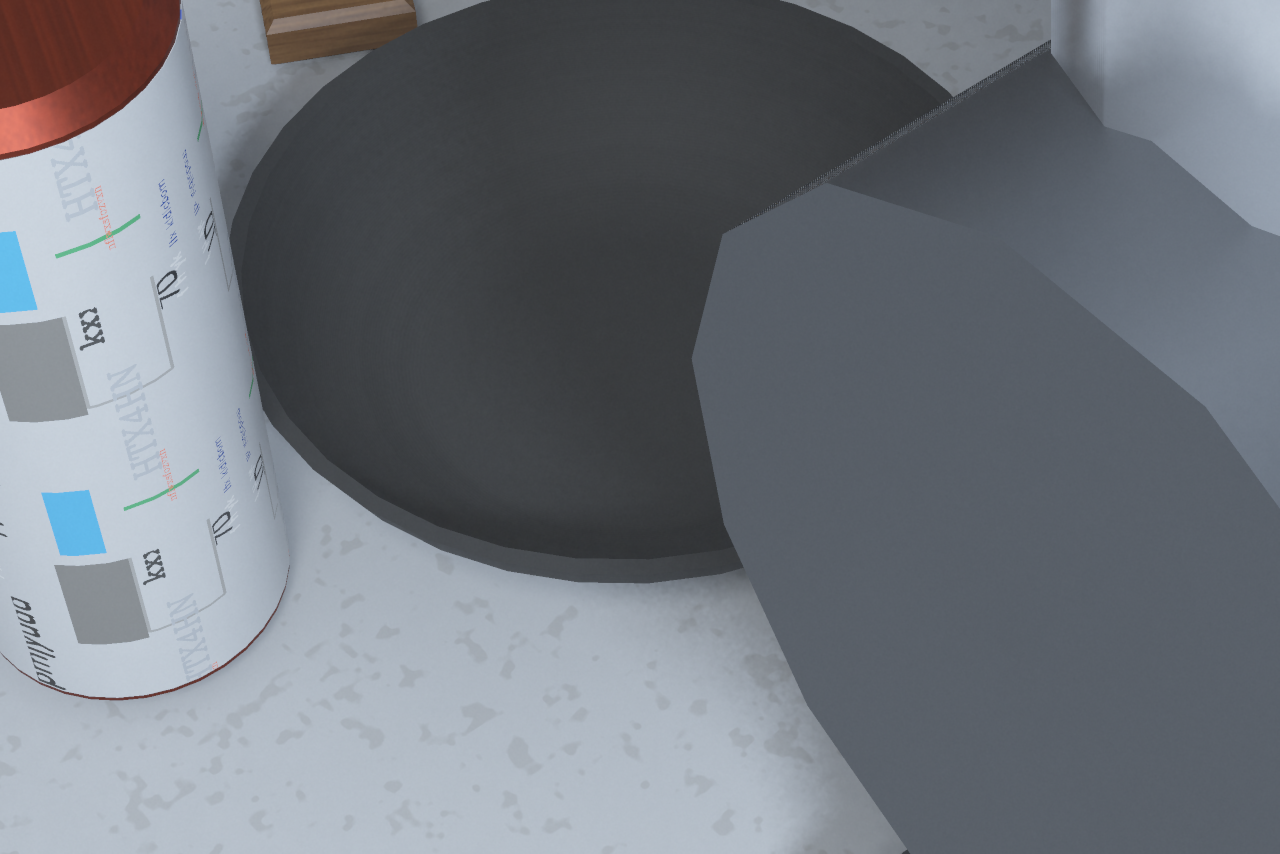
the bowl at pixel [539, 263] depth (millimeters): 514
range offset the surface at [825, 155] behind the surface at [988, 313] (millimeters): 309
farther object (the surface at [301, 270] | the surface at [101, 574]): surface at [301, 270]
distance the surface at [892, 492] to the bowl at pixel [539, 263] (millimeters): 286
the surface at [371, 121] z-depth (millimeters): 509
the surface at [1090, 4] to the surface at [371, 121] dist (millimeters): 314
